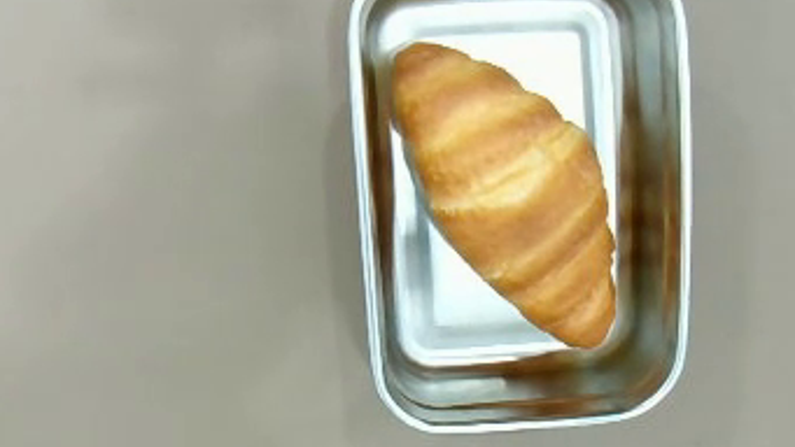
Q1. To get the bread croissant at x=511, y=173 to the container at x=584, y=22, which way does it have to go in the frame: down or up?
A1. up

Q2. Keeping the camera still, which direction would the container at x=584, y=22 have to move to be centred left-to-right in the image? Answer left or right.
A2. left

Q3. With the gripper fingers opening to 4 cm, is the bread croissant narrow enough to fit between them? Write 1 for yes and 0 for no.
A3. 0

